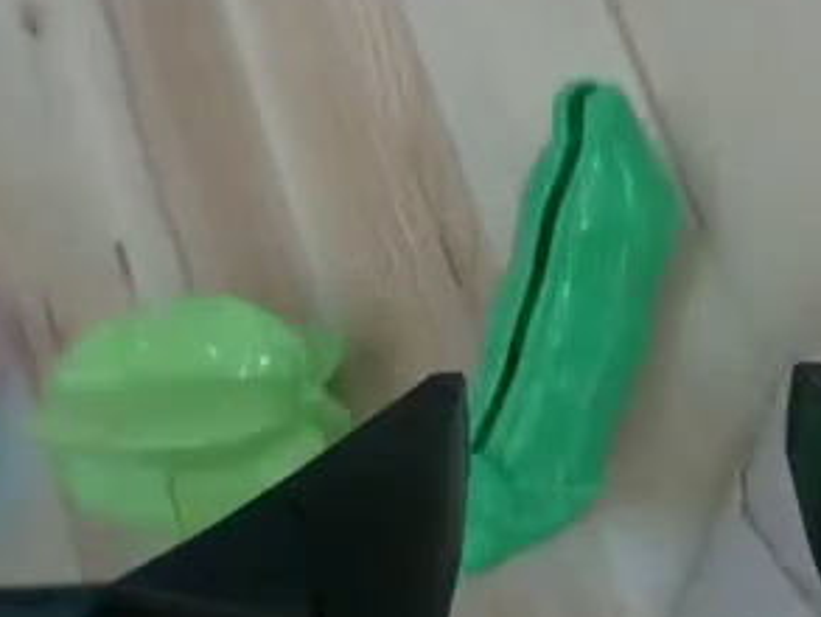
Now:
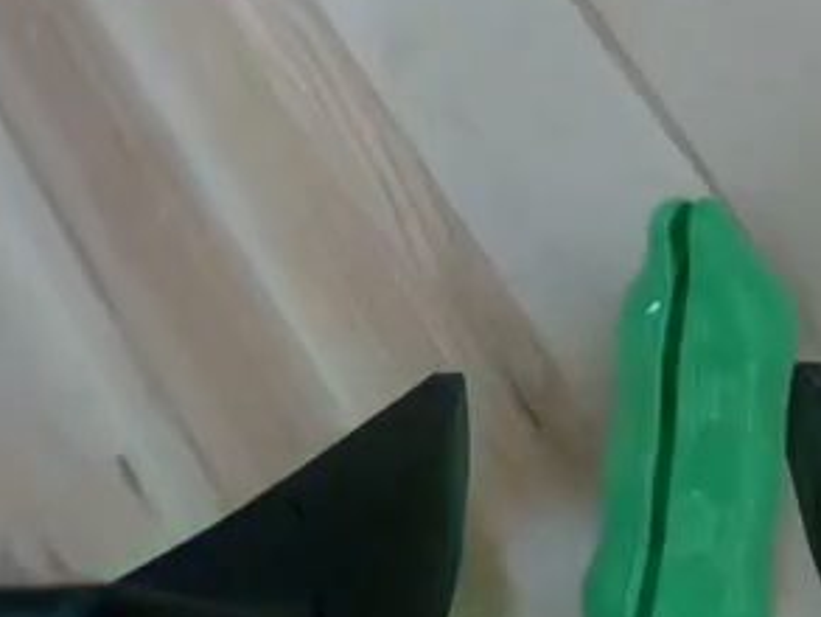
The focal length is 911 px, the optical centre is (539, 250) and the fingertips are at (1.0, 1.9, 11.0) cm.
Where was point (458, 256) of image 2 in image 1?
[422, 119]
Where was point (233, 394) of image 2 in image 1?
[217, 202]
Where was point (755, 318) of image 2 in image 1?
[637, 201]
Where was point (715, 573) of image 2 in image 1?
[556, 410]
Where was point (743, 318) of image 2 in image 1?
[627, 199]
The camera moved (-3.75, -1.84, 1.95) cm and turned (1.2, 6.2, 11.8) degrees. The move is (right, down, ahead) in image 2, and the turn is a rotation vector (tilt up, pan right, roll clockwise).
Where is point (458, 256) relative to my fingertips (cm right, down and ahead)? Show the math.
Match in image 1: (422, 119)
Lens distortion: small
Without the rotation = (422, 119) rotated by (-1.2, -6.2, -11.8) degrees = (298, 173)
Disparity in x = 298 - 458 = -160 px
Pixels from centre = 298 - 539 = -241 px
Depth = (focal length * move right - pixels from centre * move ahead) / disparity = (911 * (-3.75) - (-241) * 1.95) / (-160) = (-3416.25 - (-469.95)) / (-160) = -2946.3 / (-160) = 18.4 cm
Right of the camera = (x - centre x) * depth / focal length = (458 - 539) * 18.4 / 911 = -1.6 cm
Down from the camera = (y - centre y) * depth / focal length = (256 - 250) * 18.4 / 911 = 0.1 cm
Offset = (right, down, depth) - fingertips = (-1.6, 0.1, 18.4) - (1.0, 1.9, 11.0) = (-2.6, -1.8, 7.4) cm
If I closed now, would that point be between the fingertips? no
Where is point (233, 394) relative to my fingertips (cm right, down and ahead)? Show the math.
Match in image 1: (217, 202)
Lens distortion: small
Without the rotation = (217, 202) rotated by (-1.2, -6.2, -11.8) degrees = (101, 300)
Disparity in x = 101 - 233 = -132 px
Pixels from centre = 101 - 539 = -438 px
Depth = (focal length * move right - pixels from centre * move ahead) / disparity = (911 * (-3.75) - (-438) * 1.95) / (-132) = (-3416.25 - (-854.1)) / (-132) = -2562.15 / (-132) = 19.4 cm
Right of the camera = (x - centre x) * depth / focal length = (233 - 539) * 19.4 / 911 = -6.5 cm
Down from the camera = (y - centre y) * depth / focal length = (394 - 250) * 19.4 / 911 = 3.1 cm
Offset = (right, down, depth) - fingertips = (-6.5, 3.1, 19.4) - (1.0, 1.9, 11.0) = (-7.5, 1.2, 8.4) cm
If I closed now, would that point be between the fingertips? no
